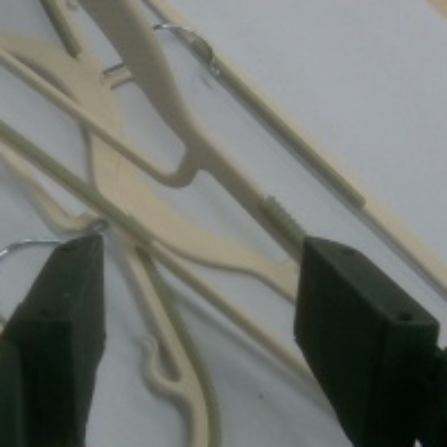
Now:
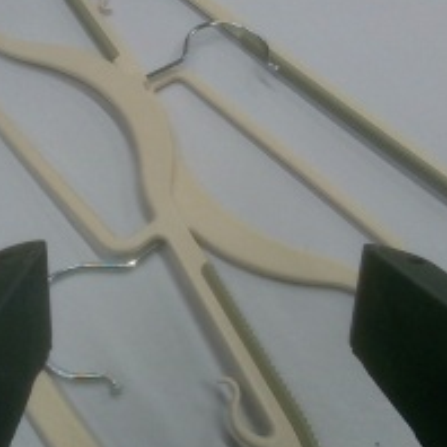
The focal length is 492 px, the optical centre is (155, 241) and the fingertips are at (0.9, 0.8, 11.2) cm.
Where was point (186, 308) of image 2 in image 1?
[121, 279]
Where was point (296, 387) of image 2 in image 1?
[204, 345]
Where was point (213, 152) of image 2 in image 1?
[156, 147]
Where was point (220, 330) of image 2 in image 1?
[147, 299]
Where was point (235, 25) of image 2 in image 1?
[187, 30]
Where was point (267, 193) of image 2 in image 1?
[198, 186]
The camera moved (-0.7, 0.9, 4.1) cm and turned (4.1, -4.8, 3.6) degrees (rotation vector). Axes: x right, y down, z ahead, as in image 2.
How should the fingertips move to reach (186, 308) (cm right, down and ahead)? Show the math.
Match in image 1: (121, 279)
Lens distortion: small
Corrected for the turn = (121, 279) rotated by (-4.1, 4.8, -3.6) degrees = (166, 315)
Parallax in x = 166 - 186 = -20 px
Pixels from centre = 166 - 155 = 11 px
Depth = (focal length × move right - pixels from centre × move ahead) / parallax = (492 × (-0.7) - 11 × 4.1) / (-20) = (-344.4 - 45.1) / (-20) = -389.5 / (-20) = 19.5 cm
Right of the camera = (x - centre x) × depth / focal length = (186 - 155) × 19.5 / 492 = 1.2 cm
Down from the camera = (y - centre y) × depth / focal length = (308 - 241) × 19.5 / 492 = 2.7 cm
Offset = (right, down, depth) - fingertips = (1.2, 2.7, 19.5) - (0.9, 0.8, 11.2) = (0.3, 1.9, 8.3) cm
Between the fingers? no
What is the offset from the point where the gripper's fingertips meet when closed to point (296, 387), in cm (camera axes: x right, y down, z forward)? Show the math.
Match in image 1: (204, 345)
Lens distortion: small
Corrected for the turn = (204, 345) rotated by (-4.1, 4.8, -3.6) degrees = (255, 379)
Parallax in x = 255 - 296 = -41 px
Pixels from centre = 255 - 155 = 100 px
Depth = (focal length × move right - pixels from centre × move ahead) / parallax = (492 × (-0.7) - 100 × 4.1) / (-41) = (-344.4 - 410) / (-41) = -754.4 / (-41) = 18.4 cm
Right of the camera = (x - centre x) × depth / focal length = (296 - 155) × 18.4 / 492 = 5.3 cm
Down from the camera = (y - centre y) × depth / focal length = (387 - 241) × 18.4 / 492 = 5.5 cm
Offset = (right, down, depth) - fingertips = (5.3, 5.5, 18.4) - (0.9, 0.8, 11.2) = (4.4, 4.7, 7.2) cm
Between the fingers? no
